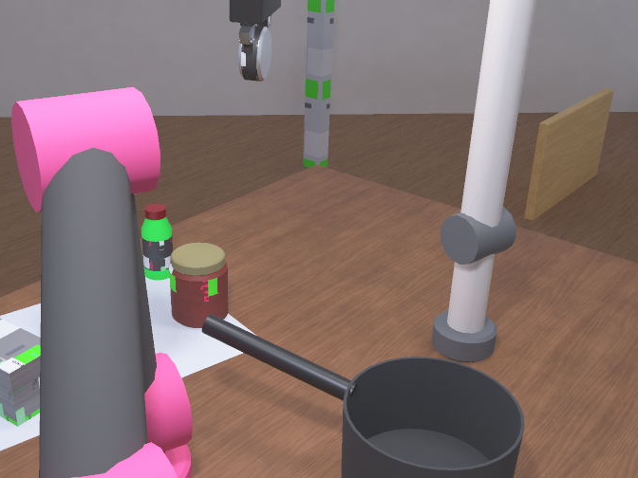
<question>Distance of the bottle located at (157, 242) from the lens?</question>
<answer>Approx. 112.2 centimetres</answer>
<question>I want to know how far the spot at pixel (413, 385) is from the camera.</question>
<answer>Approx. 84.2 centimetres</answer>
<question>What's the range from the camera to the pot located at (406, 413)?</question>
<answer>Approx. 85.7 centimetres</answer>
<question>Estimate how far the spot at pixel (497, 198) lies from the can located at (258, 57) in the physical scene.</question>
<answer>Approx. 48.0 centimetres</answer>
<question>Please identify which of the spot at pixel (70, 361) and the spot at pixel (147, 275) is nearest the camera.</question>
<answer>The spot at pixel (70, 361)</answer>
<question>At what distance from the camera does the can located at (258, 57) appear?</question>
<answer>Approx. 120.8 centimetres</answer>
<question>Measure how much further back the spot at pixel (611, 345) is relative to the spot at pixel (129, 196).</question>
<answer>Approx. 41.0 centimetres</answer>
